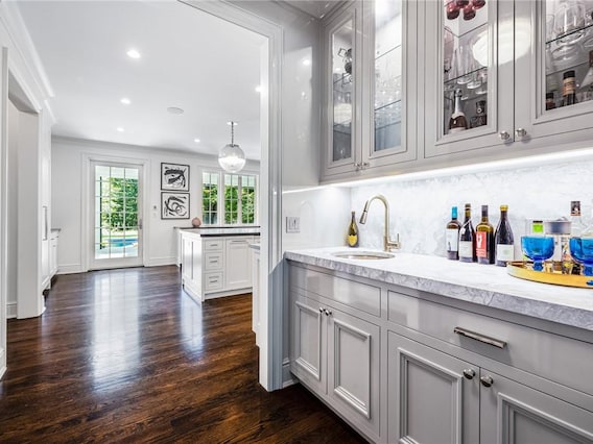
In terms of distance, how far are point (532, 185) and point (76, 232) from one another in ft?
23.5

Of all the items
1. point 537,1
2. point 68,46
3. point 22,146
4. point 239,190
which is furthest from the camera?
point 239,190

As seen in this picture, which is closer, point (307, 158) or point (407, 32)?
point (407, 32)

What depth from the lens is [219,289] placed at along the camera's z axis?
13.3 feet

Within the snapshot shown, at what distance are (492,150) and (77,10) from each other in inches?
118

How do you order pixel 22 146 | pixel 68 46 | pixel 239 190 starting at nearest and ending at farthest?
1. pixel 68 46
2. pixel 22 146
3. pixel 239 190

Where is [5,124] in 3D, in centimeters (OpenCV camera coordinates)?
(-249, -83, 248)

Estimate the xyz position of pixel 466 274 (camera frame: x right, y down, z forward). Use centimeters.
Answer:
(66, 21, 116)

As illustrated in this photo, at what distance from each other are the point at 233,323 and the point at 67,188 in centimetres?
508

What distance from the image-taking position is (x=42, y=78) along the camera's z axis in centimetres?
329

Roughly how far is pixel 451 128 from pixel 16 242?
4160mm

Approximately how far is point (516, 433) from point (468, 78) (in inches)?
53.6

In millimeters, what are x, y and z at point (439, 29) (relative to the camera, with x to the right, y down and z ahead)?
(668, -903, 1388)

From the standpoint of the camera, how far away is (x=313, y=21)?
79.2 inches

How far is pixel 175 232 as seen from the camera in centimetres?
691

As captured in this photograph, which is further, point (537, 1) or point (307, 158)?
point (307, 158)

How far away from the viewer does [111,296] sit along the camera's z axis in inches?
162

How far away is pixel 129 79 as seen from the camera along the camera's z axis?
3.33 meters

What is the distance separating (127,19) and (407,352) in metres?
3.04

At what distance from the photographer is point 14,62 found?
2514mm

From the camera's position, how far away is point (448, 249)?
159cm

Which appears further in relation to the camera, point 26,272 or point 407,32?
point 26,272

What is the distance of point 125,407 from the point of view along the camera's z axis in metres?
1.73
